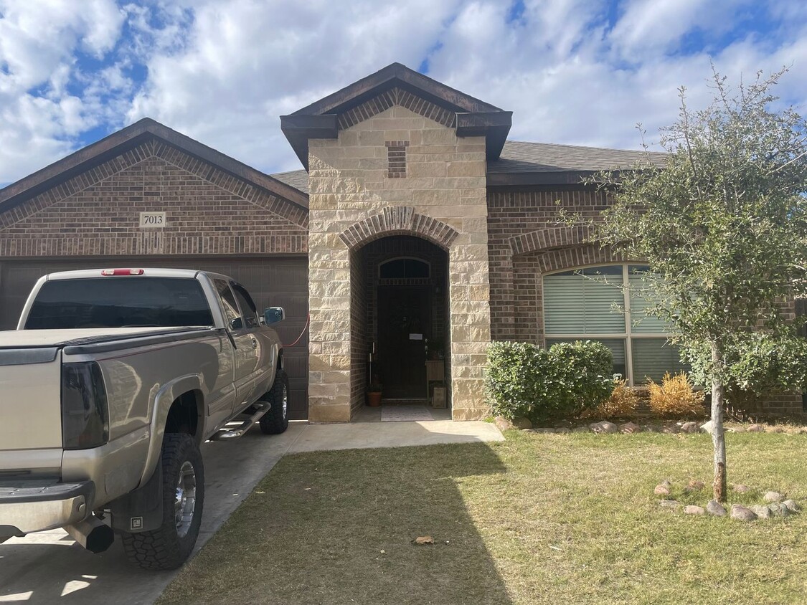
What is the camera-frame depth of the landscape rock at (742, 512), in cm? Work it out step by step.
Edge pixels: (730, 510), (757, 516)
True size across the view ≈ 20.2 cm
Apparent size = sqrt((757 - 730)^2 + (516 - 510)^2) = 28 px
Focal length ≈ 570 px
Distance from the camera = focal length * true size / apparent size = 570 * 20.2 / 28 = 411.2 cm
